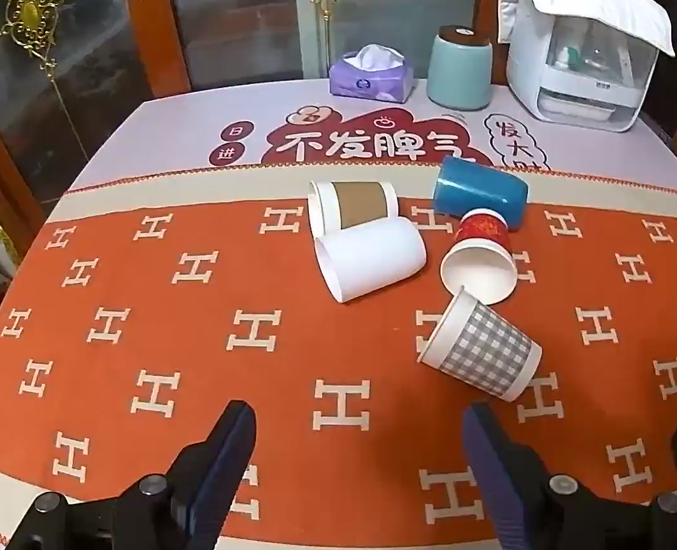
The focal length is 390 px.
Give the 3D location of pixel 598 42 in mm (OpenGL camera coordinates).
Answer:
(443, 421, -484)

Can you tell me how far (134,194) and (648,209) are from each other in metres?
0.78

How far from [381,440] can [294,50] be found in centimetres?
75.6

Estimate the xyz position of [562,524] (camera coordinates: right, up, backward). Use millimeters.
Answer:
(46, -51, -59)

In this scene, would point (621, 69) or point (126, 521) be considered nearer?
point (126, 521)

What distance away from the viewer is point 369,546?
24.1 centimetres

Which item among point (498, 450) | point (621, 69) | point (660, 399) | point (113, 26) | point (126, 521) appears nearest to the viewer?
point (126, 521)

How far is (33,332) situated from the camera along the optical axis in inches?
14.90

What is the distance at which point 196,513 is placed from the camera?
0.233ft

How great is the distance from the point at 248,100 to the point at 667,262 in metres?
0.75

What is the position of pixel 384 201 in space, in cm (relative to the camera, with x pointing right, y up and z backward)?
(4.6, 7.6, -39.7)

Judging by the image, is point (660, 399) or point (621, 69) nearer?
point (660, 399)

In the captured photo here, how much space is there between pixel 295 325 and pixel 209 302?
0.10 m

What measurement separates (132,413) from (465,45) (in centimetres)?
67.5

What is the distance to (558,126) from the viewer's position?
0.60m

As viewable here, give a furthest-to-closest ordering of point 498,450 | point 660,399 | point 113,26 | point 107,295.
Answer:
point 113,26 → point 107,295 → point 660,399 → point 498,450

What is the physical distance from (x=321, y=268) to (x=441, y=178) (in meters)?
0.16

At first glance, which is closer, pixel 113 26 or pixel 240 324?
pixel 240 324

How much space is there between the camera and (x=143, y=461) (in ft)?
0.94

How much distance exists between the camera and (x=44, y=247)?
1.552ft

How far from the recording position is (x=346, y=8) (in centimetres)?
65.4

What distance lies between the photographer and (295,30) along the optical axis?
2.262 feet

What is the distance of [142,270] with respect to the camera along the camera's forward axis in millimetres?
426
